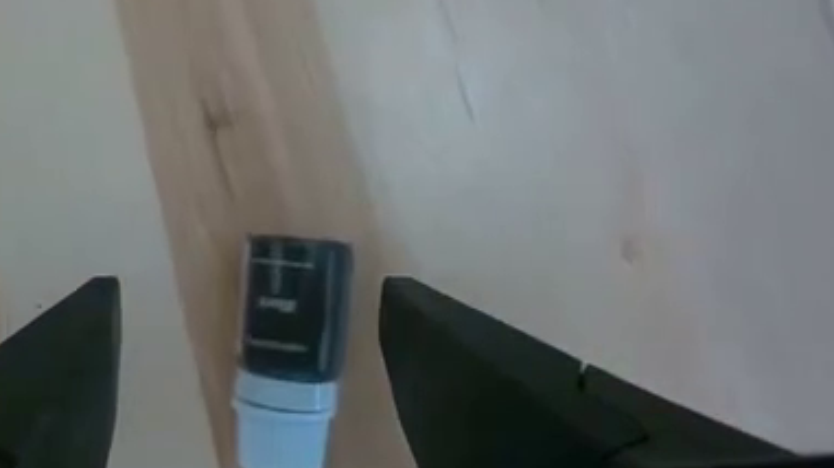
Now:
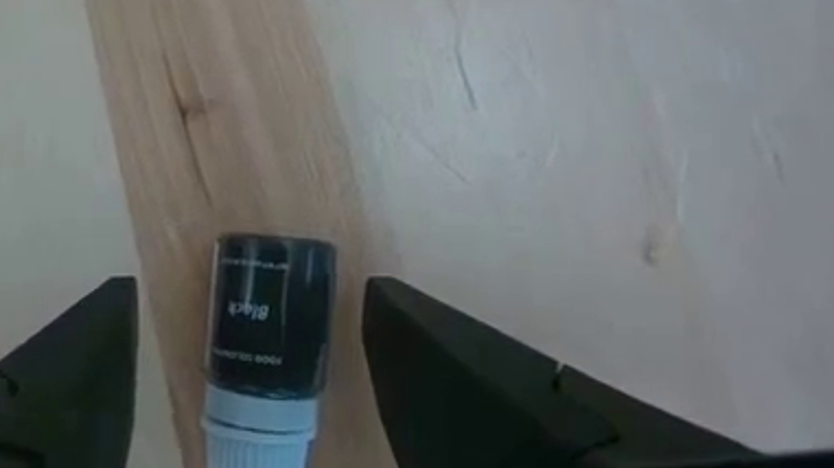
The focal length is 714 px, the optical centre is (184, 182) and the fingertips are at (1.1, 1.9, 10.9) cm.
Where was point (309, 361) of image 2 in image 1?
[330, 349]
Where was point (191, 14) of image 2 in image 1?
[218, 35]
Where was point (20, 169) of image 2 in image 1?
[62, 177]
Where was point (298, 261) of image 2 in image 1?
[321, 261]
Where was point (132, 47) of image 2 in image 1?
[164, 65]
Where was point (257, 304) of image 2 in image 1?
[285, 299]
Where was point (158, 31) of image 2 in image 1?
[188, 51]
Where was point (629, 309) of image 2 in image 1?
[612, 302]
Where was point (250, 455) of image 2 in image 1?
[276, 432]
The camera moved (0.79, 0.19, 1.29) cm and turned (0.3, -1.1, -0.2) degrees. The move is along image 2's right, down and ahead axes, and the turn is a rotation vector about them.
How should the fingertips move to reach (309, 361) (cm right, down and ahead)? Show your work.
In image 1: (330, 349)
Lens distortion: small
With the camera's turn undone = (330, 349) rotated by (-0.3, 1.1, 0.2) degrees = (344, 354)
Parallax in x = 344 − 309 = 35 px
Pixels from centre = 344 − 184 = 160 px
Depth = (focal length × move right − pixels from centre × move ahead) ÷ parallax = (714 × 0.79 − 160 × 1.29) ÷ 35 = (564.06 − 206.4) ÷ 35 = 357.66 ÷ 35 = 10.2 cm
Right of the camera = (x − centre x) × depth ÷ focal length = (309 − 184) × 10.2 ÷ 714 = 1.8 cm
Down from the camera = (y − centre y) × depth ÷ focal length = (361 − 182) × 10.2 ÷ 714 = 2.6 cm
Offset = (right, down, depth) − fingertips = (1.8, 2.6, 10.2) − (1.1, 1.9, 10.9) = (0.7, 0.7, -0.7) cm
Between the fingers? yes
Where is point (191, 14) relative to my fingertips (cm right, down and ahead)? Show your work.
In image 1: (218, 35)
Lens distortion: small
With the camera's turn undone = (218, 35) rotated by (-0.3, 1.1, 0.2) degrees = (232, 39)
Parallax in x = 232 − 191 = 41 px
Pixels from centre = 232 − 184 = 48 px
Depth = (focal length × move right − pixels from centre × move ahead) ÷ parallax = (714 × 0.79 − 48 × 1.29) ÷ 41 = (564.06 − 61.92) ÷ 41 = 502.14 ÷ 41 = 12.2 cm
Right of the camera = (x − centre x) × depth ÷ focal length = (191 − 184) × 12.2 ÷ 714 = 0.1 cm
Down from the camera = (y − centre y) × depth ÷ focal length = (14 − 182) × 12.2 ÷ 714 = -2.9 cm
Offset = (right, down, depth) − fingertips = (0.1, -2.9, 12.2) − (1.1, 1.9, 10.9) = (-1.0, -4.8, 1.3) cm
Between the fingers? no
